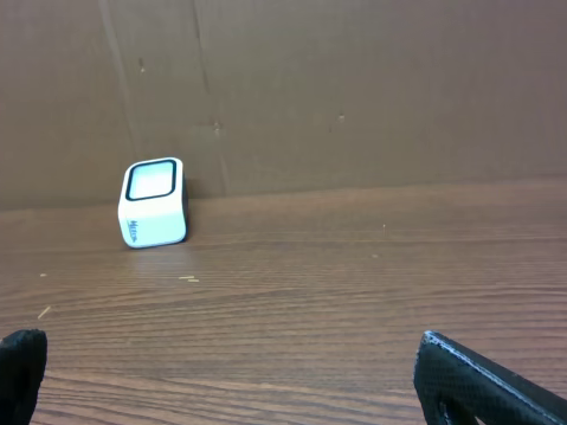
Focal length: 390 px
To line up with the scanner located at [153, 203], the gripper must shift left.
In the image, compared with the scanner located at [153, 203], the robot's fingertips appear lower.
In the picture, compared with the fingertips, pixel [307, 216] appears higher.
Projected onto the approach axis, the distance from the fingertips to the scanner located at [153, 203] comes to 40.8 cm.
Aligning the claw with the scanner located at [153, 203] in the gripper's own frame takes 10.4 cm to the left and 13.6 cm down.
